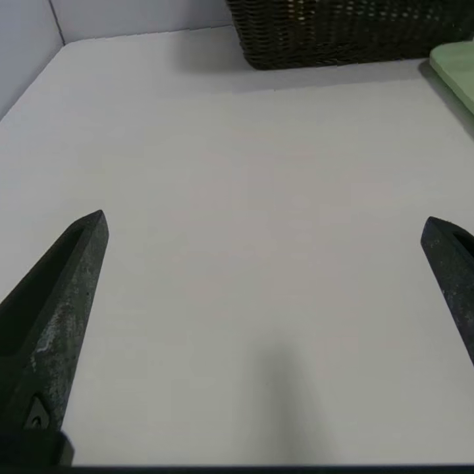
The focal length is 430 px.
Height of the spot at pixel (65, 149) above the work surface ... 0.0 centimeters.
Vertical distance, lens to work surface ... 17.8 centimeters.
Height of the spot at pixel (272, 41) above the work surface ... 3.4 centimeters.
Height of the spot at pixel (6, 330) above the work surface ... 11.6 centimeters.
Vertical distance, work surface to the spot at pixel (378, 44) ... 2.1 centimeters.
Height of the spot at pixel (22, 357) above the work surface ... 11.7 centimeters.
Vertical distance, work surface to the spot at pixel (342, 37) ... 3.1 centimeters.
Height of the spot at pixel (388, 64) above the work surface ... 0.0 centimeters.
